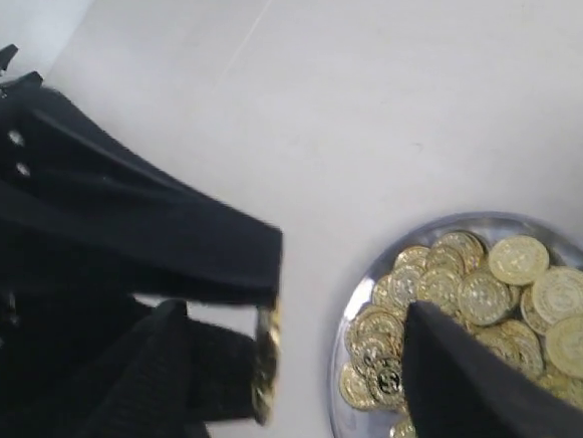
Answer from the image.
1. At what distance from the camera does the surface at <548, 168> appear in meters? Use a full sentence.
In this image, the depth of the surface at <548, 168> is roughly 0.333 m.
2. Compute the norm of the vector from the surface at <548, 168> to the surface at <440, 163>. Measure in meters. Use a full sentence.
The vector from the surface at <548, 168> to the surface at <440, 163> has a length of 0.083 m.
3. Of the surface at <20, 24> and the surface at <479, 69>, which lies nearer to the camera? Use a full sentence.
Between the surface at <20, 24> and the surface at <479, 69>, the one that comes first in depth is the surface at <479, 69>.
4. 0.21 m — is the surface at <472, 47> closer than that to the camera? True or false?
false
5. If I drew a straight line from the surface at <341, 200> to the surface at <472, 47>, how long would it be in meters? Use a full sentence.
The direct distance between the surface at <341, 200> and the surface at <472, 47> works out to 0.174 m.
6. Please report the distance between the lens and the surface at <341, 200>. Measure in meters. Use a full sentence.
Seen from the camera, the surface at <341, 200> lies at a depth of 0.455 m.
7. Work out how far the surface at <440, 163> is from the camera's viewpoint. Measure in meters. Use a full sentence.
The surface at <440, 163> is at a depth of 0.396 m.
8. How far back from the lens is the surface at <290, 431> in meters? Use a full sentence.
In this image, the depth of the surface at <290, 431> is roughly 0.387 m.
